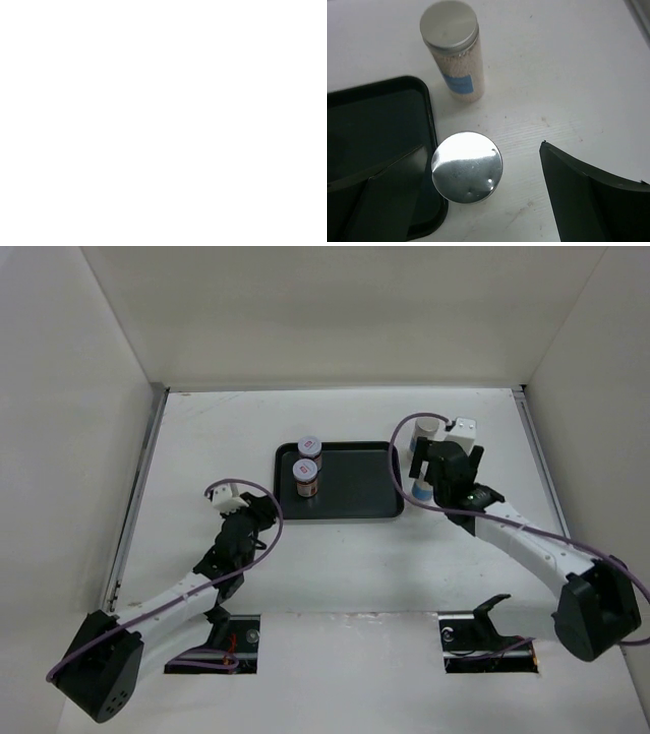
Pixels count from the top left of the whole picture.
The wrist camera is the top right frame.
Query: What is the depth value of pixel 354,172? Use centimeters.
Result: roughly 30.2 centimeters
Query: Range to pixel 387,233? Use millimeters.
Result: roughly 94 millimeters
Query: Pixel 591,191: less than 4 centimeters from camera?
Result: no
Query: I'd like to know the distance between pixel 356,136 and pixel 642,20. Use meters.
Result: roughly 0.554 meters
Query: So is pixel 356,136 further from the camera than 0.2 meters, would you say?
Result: yes
